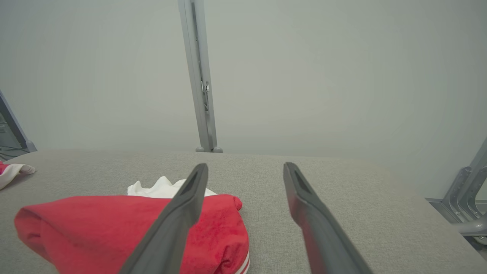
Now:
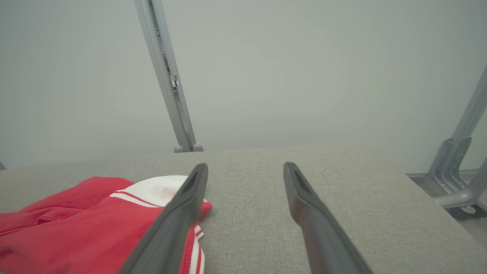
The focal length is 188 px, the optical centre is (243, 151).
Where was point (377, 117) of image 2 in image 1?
[396, 138]
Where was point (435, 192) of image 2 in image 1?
[449, 219]
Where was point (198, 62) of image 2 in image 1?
[229, 71]
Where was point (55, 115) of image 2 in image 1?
[91, 106]
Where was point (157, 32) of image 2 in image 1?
[196, 41]
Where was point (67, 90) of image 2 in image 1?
[107, 85]
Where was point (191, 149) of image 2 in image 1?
[211, 150]
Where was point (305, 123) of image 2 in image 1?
[324, 137]
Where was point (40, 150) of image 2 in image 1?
[72, 136]
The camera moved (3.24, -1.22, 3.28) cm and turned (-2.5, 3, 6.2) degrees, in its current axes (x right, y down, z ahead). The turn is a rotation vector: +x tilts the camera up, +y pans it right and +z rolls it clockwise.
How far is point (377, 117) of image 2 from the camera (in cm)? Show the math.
Match in image 1: (396, 138)
Lens distortion: small
Without the rotation = (396, 138) rotated by (2.5, -3, -6.2) degrees = (378, 115)
Disparity in y = 115 - 117 = -2 px, too small to triangulate
Depth by eye: about 65.5 cm
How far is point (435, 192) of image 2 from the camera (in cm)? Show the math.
Match in image 1: (449, 219)
Lens distortion: too large to triangulate
Depth by eye: about 69.2 cm
